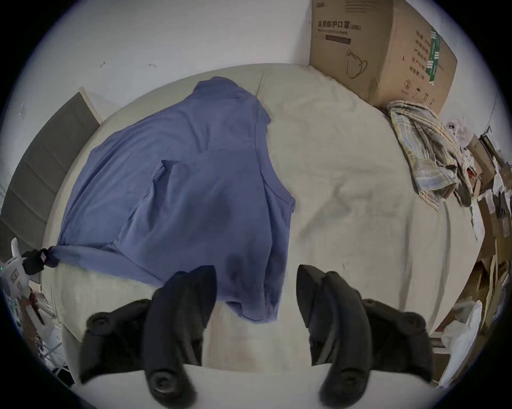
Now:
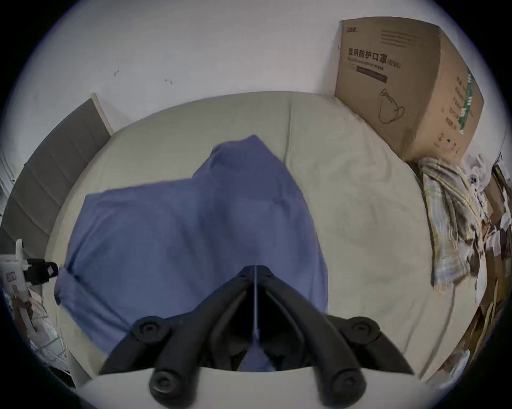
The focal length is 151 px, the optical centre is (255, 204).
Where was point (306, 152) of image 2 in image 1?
[274, 96]
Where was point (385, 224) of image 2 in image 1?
[350, 136]
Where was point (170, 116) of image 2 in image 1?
[156, 94]
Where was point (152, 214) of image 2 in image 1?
[145, 150]
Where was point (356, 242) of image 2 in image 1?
[321, 144]
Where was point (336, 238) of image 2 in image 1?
[301, 140]
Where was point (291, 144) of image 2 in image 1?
[262, 92]
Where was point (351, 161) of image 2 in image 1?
[315, 100]
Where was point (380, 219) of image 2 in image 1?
[345, 132]
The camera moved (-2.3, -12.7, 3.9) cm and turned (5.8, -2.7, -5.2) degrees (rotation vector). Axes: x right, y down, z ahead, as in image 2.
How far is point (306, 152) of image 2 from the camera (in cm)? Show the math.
Same point in image 1: (274, 96)
Lens distortion: too large to triangulate
Depth ≈ 31.6 cm
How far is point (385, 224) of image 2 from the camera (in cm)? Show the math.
Same point in image 1: (350, 136)
Lens distortion: too large to triangulate
Depth ≈ 20.5 cm
